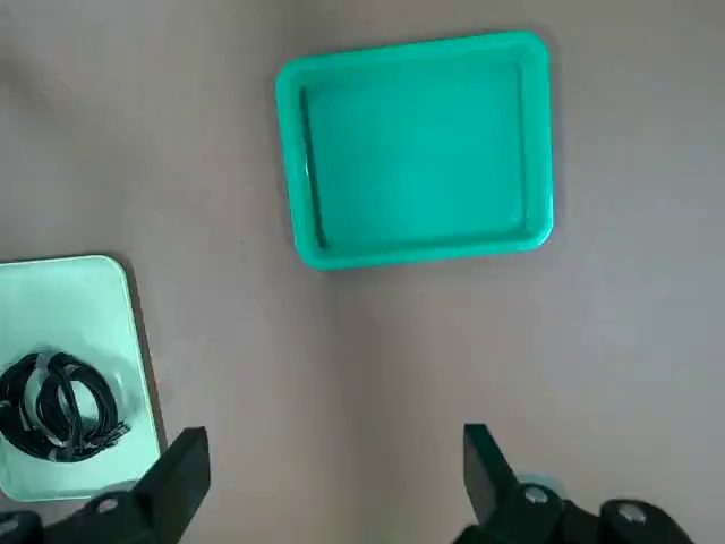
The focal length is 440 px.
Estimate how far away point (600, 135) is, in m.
0.553
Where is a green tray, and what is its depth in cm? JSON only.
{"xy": [412, 147], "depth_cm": 56.8}
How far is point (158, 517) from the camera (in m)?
0.106
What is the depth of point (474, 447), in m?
0.125
